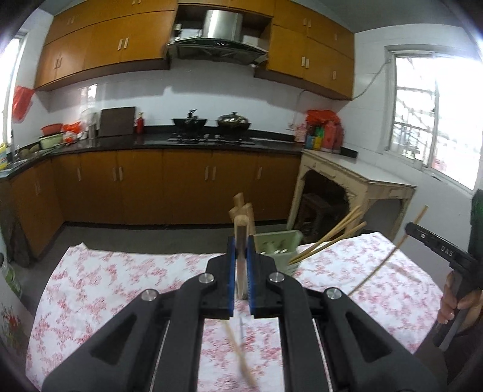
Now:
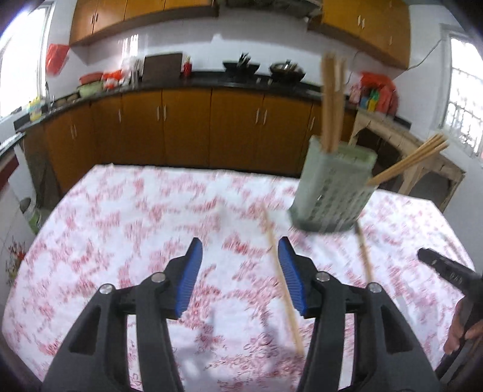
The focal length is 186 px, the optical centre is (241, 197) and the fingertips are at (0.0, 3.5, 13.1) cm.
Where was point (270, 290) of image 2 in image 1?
[225, 346]
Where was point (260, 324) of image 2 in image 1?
[222, 369]
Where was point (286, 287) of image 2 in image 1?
[236, 343]
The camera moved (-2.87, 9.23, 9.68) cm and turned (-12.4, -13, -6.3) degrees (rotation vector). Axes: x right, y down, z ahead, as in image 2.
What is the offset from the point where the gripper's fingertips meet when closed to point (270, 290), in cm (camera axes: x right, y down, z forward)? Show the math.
In image 1: (225, 346)
Lens distortion: too large to triangulate
Depth ≈ 21.4 cm
Right of the camera ≈ 3.8 cm
Down from the camera ≈ 11.9 cm
From the fingertips = (right, down, depth) − fingertips = (3.8, 11.9, 21.4) − (0.0, 3.5, 13.1) = (3.8, 8.4, 8.3) cm
Is that point where the fingertips would close? no
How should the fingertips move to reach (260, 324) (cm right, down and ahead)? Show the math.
In image 1: (222, 369)
Lens distortion: too large to triangulate
Depth ≈ 17.6 cm
Right of the camera ≈ 2.2 cm
Down from the camera ≈ 14.7 cm
From the fingertips = (right, down, depth) − fingertips = (2.2, 14.7, 17.6) − (0.0, 3.5, 13.1) = (2.2, 11.2, 4.5) cm
Is that point where the fingertips would close? no
